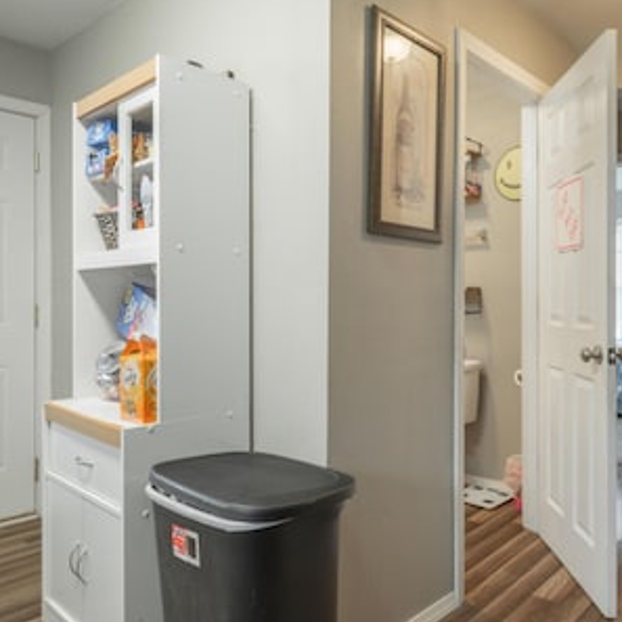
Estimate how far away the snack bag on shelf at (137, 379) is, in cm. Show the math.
Edges: (139, 335), (138, 424)
Actual size ≈ 26.0 cm
Size in the image = sqrt((139 - 138)^2 + (424 - 335)^2) = 89 px
Focal length ≈ 570 px
Depth = focal length * actual size / size in the image = 570 * 26.0 / 89 = 166.5 cm
